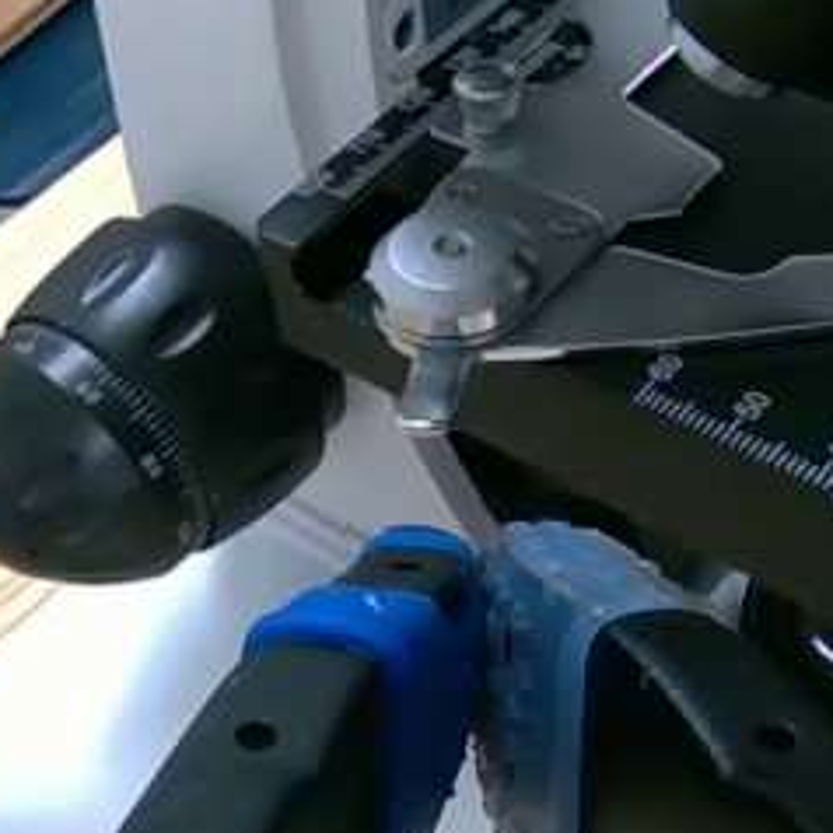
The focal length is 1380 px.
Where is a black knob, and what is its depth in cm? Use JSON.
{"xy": [141, 418], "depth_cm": 20.9}
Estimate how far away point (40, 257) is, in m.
0.46
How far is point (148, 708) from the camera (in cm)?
28.1
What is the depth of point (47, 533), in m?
0.21
